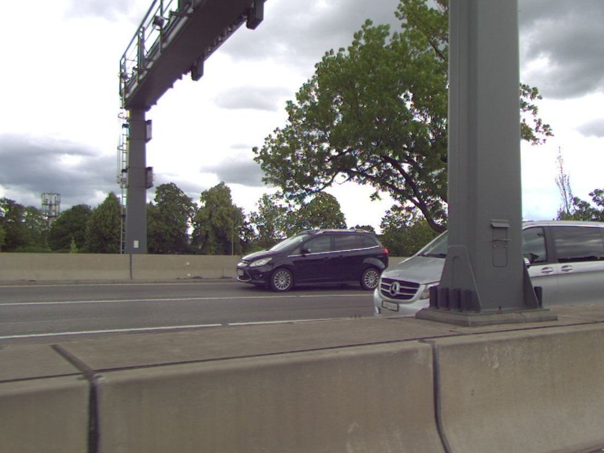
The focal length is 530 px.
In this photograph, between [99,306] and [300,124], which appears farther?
[300,124]

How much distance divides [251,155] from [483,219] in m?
25.2

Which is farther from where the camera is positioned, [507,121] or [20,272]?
[20,272]

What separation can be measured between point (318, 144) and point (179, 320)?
21.2 m

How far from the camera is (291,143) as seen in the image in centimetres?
2747

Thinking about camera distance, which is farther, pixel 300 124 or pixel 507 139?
pixel 300 124

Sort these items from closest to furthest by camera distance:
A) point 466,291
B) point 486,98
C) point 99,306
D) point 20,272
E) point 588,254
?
point 466,291 < point 486,98 < point 588,254 < point 99,306 < point 20,272

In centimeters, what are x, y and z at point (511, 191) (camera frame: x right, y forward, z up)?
(175, 450, 28)

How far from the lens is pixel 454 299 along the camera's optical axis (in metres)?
4.27

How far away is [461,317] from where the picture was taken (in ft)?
13.3

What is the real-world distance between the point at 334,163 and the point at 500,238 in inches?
969

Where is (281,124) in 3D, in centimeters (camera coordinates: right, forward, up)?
(-110, 2808, 516)

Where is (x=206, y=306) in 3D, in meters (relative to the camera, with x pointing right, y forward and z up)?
(-1.85, 10.22, -1.49)

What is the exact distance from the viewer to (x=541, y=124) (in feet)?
84.2

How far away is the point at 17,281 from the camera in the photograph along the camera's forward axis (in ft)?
44.7

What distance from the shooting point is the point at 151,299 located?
11.0m

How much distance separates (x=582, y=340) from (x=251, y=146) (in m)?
26.0

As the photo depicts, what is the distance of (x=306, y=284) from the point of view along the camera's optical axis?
14.5m

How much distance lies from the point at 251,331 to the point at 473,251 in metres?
4.49

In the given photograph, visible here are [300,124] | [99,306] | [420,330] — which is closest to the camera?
[420,330]

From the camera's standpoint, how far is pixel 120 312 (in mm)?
9347

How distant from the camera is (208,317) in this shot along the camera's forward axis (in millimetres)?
8950

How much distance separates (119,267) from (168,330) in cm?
845
